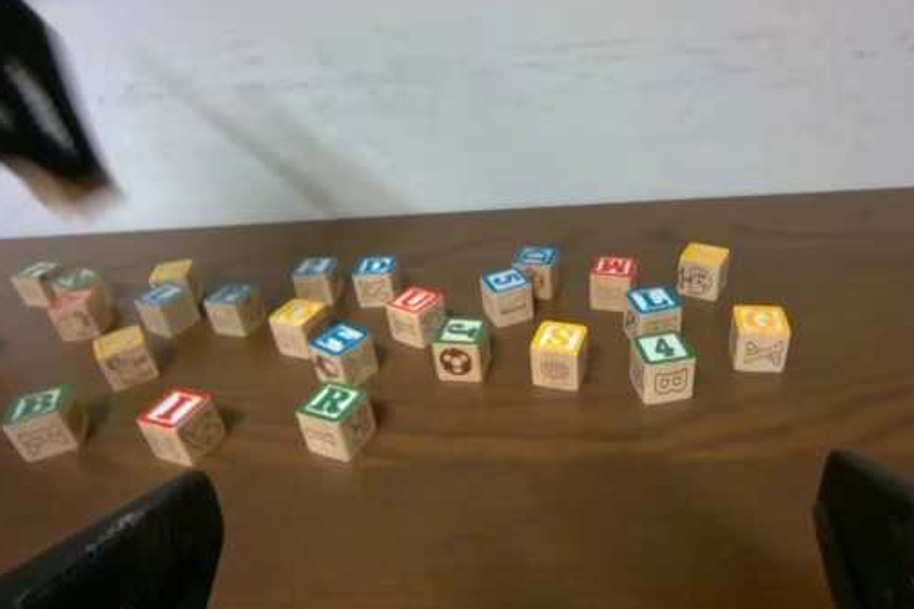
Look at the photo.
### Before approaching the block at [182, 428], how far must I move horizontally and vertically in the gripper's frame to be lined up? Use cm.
It's 18.2 cm left and 12.9 cm down in the gripper's frame.

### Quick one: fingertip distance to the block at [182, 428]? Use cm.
That's about 29.7 cm.

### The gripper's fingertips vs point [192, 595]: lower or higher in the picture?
In the picture, the gripper's fingertips appear higher than point [192, 595].

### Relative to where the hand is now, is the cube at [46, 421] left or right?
It's left for the cube at [46, 421].

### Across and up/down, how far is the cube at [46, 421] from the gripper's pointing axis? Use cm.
To center the cube at [46, 421] on the tool axis, the gripper moves 27.3 cm left and 13.6 cm down.

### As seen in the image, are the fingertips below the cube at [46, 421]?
Yes.

